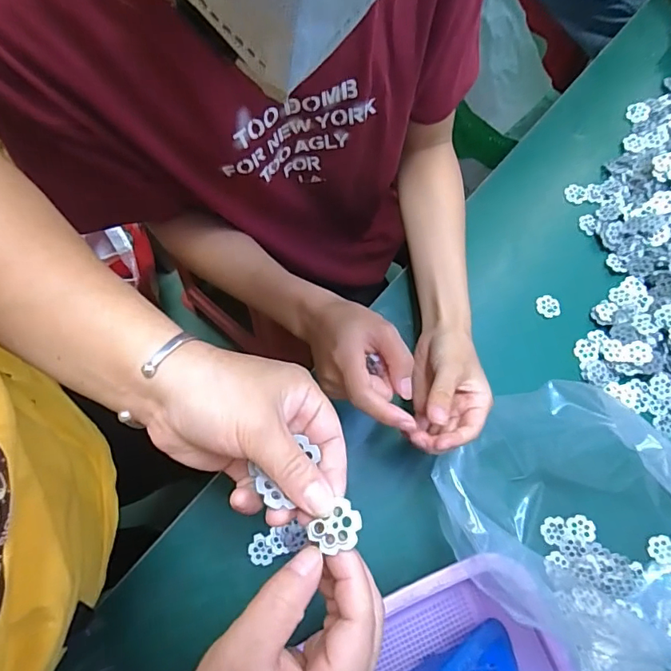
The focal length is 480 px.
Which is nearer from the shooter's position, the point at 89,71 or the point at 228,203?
the point at 89,71

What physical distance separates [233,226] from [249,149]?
95 mm

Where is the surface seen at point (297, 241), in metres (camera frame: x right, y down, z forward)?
(-0.044, -0.109, 0.559)

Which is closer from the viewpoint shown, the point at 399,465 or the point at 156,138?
the point at 156,138

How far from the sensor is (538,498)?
0.476 metres

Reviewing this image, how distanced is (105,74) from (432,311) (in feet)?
1.029

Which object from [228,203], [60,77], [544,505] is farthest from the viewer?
[544,505]

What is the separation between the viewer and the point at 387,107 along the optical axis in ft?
1.313

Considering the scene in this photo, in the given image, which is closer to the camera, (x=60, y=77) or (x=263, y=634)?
(x=263, y=634)

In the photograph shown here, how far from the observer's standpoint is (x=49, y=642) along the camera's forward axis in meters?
0.263

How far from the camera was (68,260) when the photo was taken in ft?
0.804

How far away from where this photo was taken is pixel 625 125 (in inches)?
23.93

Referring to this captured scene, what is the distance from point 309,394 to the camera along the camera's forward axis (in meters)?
0.258

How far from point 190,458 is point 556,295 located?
44.5cm

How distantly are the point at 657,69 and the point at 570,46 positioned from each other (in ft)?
1.369

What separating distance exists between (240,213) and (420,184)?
18.9 cm

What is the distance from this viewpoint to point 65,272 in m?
0.240

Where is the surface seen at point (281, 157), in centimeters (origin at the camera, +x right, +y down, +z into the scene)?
(-4.8, -15.7, 42.7)

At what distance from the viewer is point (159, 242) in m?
0.473

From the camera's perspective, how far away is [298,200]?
505 mm

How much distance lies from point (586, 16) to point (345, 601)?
107.2 cm

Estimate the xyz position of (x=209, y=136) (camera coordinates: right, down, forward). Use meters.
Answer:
(-0.094, -0.148, 0.359)

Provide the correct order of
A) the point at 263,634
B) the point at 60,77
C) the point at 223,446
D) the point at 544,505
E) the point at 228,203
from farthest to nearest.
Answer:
the point at 544,505 → the point at 228,203 → the point at 60,77 → the point at 223,446 → the point at 263,634
